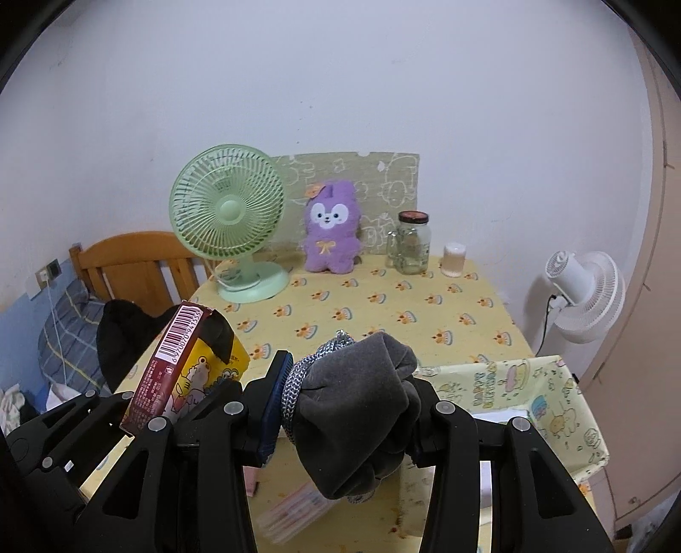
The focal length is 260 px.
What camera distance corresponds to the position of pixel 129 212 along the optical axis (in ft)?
2.268

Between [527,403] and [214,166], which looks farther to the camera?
[214,166]

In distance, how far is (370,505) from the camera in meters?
0.201

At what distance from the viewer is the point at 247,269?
0.574m

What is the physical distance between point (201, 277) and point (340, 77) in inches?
29.00

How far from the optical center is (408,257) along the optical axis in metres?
0.586

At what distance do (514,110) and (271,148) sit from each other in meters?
0.667

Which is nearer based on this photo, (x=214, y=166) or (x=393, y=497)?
(x=393, y=497)

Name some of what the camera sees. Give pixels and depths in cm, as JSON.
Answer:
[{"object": "fabric bin", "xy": [549, 409], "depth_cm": 21.2}, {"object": "grey drawstring pouch", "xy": [362, 409], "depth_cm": 7.1}]

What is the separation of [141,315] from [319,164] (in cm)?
78.6

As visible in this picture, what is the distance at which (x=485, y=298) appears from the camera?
50.9 cm

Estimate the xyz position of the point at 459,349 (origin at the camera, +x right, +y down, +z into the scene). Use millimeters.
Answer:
(197, 94, 389)

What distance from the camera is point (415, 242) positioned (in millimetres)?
571

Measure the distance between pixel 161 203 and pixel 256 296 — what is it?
51.0 cm

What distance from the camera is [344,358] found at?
0.086 meters

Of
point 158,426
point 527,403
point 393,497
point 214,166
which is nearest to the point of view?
point 158,426

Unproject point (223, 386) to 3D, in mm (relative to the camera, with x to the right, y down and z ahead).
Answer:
(-56, 46, 114)

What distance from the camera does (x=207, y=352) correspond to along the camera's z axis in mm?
110
